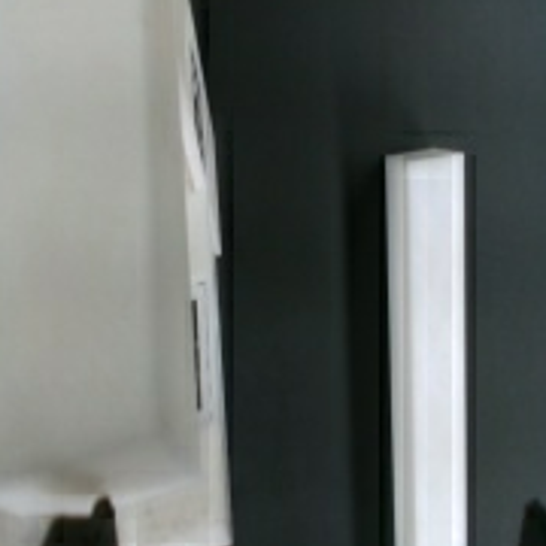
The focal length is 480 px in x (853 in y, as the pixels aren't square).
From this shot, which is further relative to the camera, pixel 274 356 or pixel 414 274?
pixel 274 356

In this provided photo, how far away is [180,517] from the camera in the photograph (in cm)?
16.2

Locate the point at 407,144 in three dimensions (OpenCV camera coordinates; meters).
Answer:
(0.057, -0.030, 0.200)

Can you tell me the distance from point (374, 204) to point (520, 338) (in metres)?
0.075

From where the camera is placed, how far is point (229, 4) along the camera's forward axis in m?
0.192

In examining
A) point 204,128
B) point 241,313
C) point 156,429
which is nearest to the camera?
point 156,429

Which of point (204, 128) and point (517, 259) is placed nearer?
point (204, 128)

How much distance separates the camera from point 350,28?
19.5cm

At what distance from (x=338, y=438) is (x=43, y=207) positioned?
15.4 cm

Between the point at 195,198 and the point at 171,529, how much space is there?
0.064 meters

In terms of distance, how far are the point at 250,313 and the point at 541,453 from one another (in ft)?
0.453

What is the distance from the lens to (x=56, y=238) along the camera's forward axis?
3.15 inches

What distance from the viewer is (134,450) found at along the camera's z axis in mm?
76

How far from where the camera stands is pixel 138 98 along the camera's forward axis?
0.279ft

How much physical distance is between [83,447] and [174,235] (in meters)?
0.028

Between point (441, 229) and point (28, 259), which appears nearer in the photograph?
point (28, 259)

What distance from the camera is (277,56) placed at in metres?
0.195

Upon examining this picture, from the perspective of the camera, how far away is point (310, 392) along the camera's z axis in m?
0.208

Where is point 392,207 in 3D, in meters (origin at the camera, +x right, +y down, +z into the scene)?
(0.048, -0.015, 0.192)

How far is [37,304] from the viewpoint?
78 mm

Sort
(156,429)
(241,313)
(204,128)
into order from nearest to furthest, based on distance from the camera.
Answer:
(156,429) < (204,128) < (241,313)

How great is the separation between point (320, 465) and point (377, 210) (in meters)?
0.068

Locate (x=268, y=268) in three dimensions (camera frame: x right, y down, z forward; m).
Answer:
(-0.002, -0.001, 0.203)
